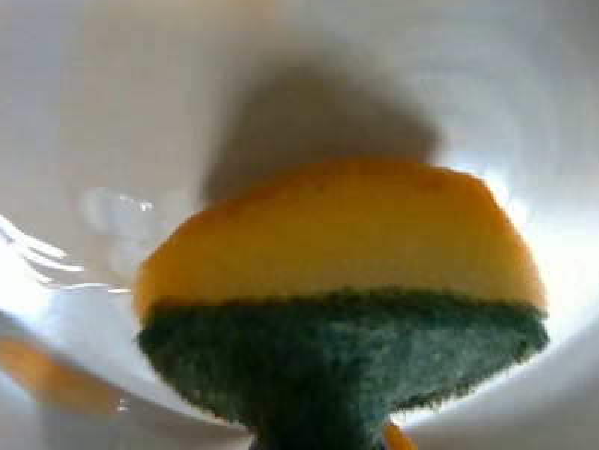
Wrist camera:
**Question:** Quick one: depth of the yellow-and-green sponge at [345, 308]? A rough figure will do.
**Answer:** 6 cm

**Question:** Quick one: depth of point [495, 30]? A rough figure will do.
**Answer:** 8 cm

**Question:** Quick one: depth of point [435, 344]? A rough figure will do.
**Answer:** 7 cm

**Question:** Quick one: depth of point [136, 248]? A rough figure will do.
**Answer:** 9 cm

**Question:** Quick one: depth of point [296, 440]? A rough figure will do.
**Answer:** 7 cm

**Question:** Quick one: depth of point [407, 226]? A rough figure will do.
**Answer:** 7 cm

